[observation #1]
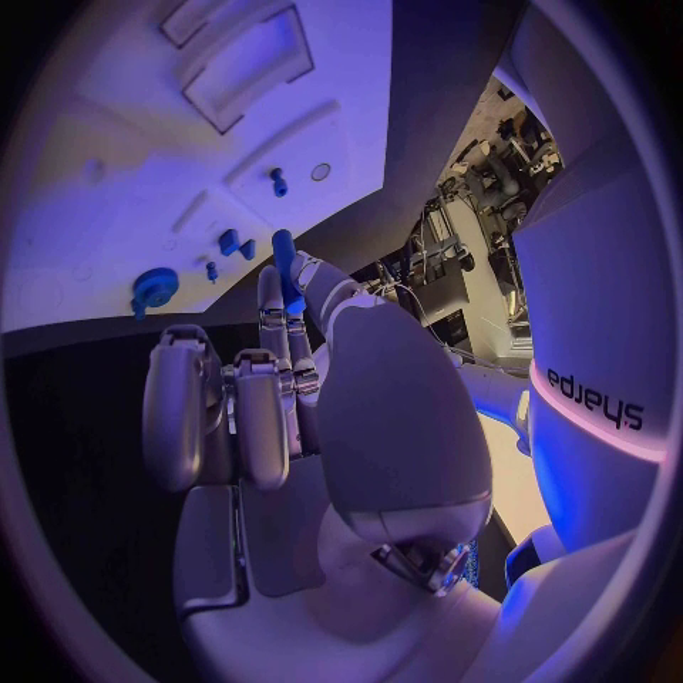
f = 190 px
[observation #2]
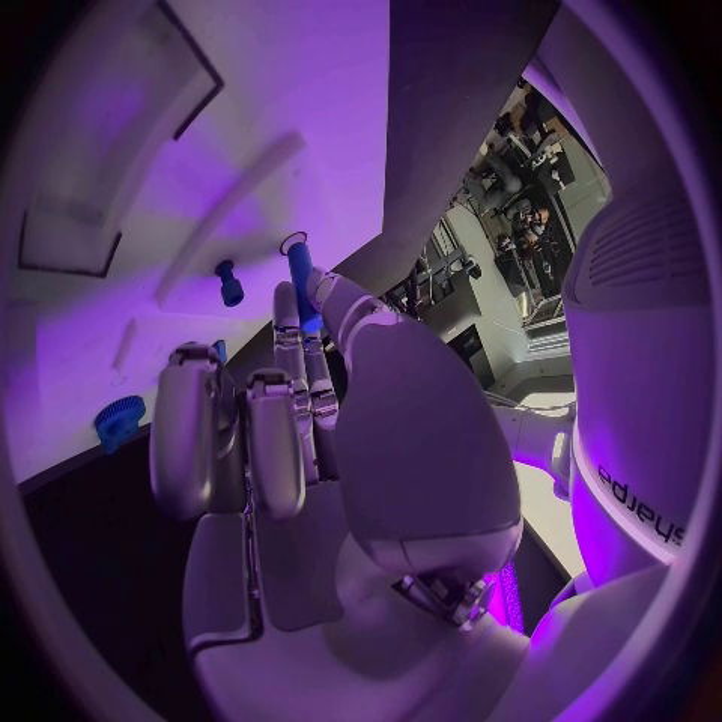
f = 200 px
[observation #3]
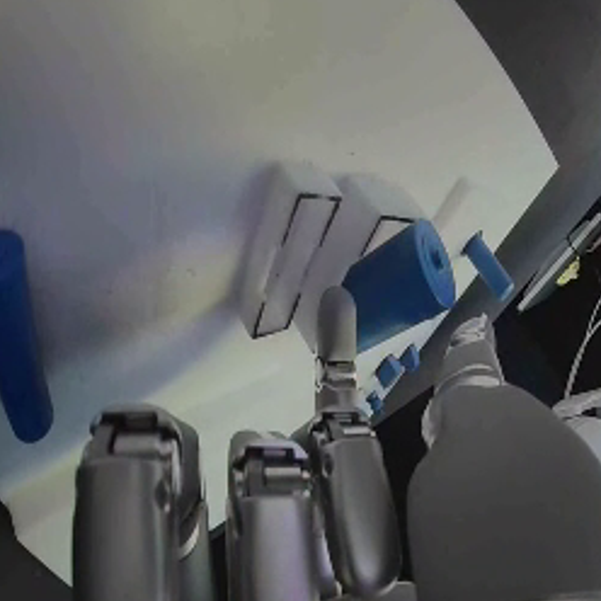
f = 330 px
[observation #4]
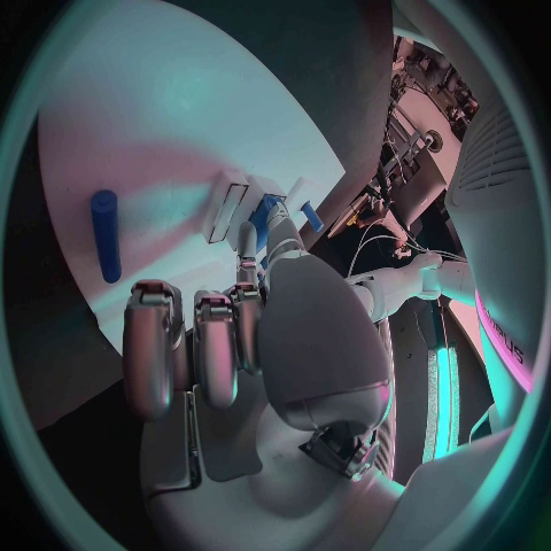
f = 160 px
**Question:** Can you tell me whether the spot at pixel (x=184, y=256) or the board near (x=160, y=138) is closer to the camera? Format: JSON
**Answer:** {"value": "board near (x=160, y=138)"}

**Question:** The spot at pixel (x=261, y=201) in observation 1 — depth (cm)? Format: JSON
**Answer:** {"value_cm": 17.2}

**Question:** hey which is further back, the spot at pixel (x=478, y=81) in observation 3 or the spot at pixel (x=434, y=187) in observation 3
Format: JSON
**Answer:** {"value": "spot at pixel (x=434, y=187) in observation 3"}

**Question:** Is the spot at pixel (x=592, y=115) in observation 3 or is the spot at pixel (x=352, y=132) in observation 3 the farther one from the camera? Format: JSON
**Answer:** {"value": "spot at pixel (x=592, y=115) in observation 3"}

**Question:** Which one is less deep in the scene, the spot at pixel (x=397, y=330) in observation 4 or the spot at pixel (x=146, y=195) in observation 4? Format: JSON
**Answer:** {"value": "spot at pixel (x=146, y=195) in observation 4"}

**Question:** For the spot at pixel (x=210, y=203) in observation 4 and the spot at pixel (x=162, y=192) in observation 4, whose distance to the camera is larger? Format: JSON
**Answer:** {"value": "spot at pixel (x=210, y=203) in observation 4"}

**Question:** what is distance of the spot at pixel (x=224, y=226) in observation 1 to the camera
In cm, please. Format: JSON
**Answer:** {"value_cm": 17.4}

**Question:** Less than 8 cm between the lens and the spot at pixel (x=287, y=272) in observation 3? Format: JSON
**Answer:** {"value": false}

